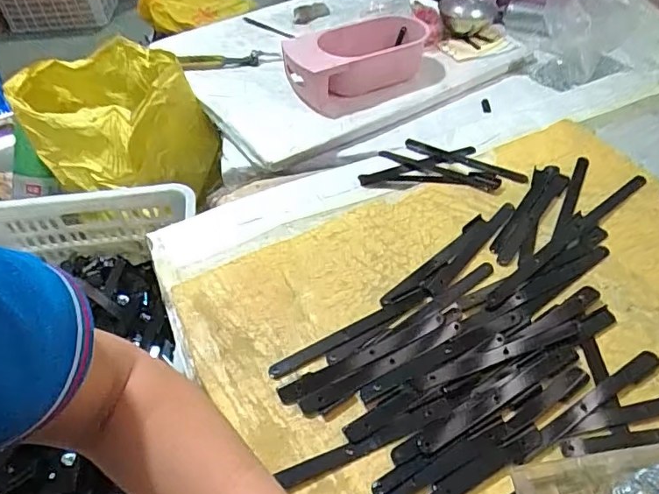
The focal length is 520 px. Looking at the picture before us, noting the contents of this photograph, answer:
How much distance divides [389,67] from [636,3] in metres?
0.53

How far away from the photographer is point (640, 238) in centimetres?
73.9

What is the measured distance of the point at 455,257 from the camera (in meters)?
0.73

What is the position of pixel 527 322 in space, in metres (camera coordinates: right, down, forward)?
(0.243, 0.093, 0.638)

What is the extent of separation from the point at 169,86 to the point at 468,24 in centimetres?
67.8

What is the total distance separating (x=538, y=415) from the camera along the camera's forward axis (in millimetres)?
556

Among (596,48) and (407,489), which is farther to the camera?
(596,48)

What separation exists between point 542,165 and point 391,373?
465 millimetres

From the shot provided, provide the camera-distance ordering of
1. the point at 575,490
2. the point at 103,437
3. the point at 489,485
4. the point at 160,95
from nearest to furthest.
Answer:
the point at 103,437
the point at 575,490
the point at 489,485
the point at 160,95

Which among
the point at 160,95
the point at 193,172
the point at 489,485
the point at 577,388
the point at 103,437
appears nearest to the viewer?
the point at 103,437

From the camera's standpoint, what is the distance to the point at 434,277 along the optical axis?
702mm

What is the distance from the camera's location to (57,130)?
110.8 centimetres

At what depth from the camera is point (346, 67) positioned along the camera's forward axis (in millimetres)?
970

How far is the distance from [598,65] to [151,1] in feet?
5.59

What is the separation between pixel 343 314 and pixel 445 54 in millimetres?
735

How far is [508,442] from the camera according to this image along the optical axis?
0.54m

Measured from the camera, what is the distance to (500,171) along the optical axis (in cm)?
85.3

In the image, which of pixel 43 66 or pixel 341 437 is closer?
pixel 341 437

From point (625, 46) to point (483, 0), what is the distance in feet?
1.11

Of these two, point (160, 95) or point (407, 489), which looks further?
point (160, 95)

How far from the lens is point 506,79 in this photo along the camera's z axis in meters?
1.12

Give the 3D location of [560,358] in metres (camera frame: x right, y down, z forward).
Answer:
(0.268, 0.130, 0.605)

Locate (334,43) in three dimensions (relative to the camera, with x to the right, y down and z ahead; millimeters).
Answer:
(9, -389, 1000)
